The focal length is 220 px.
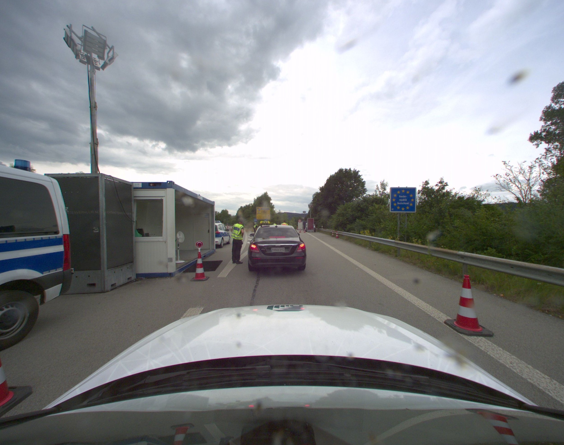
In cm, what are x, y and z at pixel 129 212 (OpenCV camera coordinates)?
(-416, -26, 600)

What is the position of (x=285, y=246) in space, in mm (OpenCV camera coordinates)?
(99, 676, 6331)

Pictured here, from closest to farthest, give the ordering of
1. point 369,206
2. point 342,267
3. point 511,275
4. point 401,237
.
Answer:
point 511,275 → point 342,267 → point 401,237 → point 369,206

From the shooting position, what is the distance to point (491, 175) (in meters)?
10.2

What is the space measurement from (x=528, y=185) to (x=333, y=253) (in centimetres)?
799

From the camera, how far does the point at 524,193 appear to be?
354 inches

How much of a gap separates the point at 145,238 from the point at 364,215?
2143 centimetres

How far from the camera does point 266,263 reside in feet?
20.3

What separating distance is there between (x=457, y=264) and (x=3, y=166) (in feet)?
32.3

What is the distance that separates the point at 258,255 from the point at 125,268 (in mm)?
3594

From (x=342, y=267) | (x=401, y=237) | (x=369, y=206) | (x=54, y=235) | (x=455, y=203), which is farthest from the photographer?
(x=369, y=206)

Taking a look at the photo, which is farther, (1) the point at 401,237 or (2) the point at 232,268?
(1) the point at 401,237

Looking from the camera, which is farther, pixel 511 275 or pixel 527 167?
pixel 527 167

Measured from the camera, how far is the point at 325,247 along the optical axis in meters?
13.8

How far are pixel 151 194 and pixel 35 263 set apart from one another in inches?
143

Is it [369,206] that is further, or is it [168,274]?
[369,206]

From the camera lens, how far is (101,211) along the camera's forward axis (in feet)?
16.6

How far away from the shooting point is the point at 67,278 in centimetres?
346

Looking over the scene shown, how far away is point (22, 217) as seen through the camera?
3.05m

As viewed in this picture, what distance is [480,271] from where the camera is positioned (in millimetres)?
5766

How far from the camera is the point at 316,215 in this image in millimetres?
60538

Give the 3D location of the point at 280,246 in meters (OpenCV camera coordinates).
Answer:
(-0.03, 0.68, 6.31)

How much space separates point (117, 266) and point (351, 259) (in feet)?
26.1
